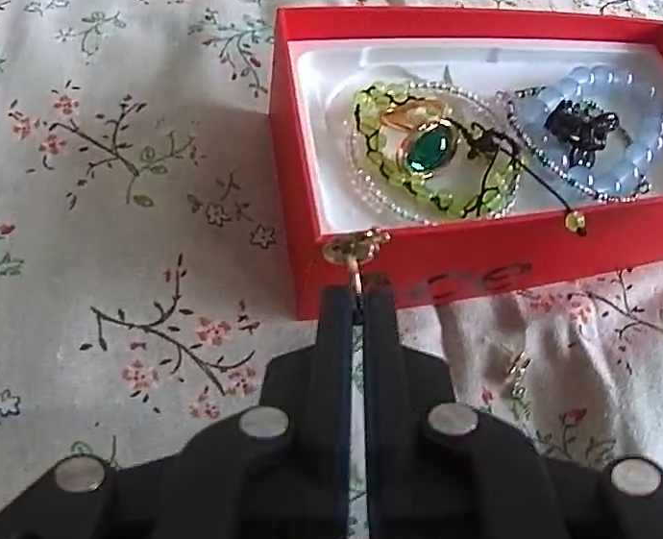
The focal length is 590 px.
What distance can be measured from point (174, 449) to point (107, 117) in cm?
13.1

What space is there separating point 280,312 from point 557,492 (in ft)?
0.442

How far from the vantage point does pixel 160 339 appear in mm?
182

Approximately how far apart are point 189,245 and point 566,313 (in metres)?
0.137

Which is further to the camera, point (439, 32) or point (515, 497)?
point (439, 32)

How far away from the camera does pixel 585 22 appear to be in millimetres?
212

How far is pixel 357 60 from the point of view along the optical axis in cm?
20.3

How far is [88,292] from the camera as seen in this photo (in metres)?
0.181

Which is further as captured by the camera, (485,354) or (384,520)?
(485,354)

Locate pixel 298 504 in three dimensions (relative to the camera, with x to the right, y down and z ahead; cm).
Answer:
(-0.4, 3.1, 7.3)

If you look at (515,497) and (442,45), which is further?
(442,45)

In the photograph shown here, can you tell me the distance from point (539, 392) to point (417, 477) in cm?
13.6

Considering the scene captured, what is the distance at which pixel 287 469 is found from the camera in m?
0.078

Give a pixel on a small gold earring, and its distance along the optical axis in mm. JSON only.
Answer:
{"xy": [359, 247], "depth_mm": 137}

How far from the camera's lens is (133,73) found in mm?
231

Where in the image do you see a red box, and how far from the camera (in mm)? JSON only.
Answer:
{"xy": [456, 21], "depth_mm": 203}

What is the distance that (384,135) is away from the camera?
184mm

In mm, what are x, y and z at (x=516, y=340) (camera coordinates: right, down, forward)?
(65, 27, 203)

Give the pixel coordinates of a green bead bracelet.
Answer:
(428,154)

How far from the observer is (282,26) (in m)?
0.183
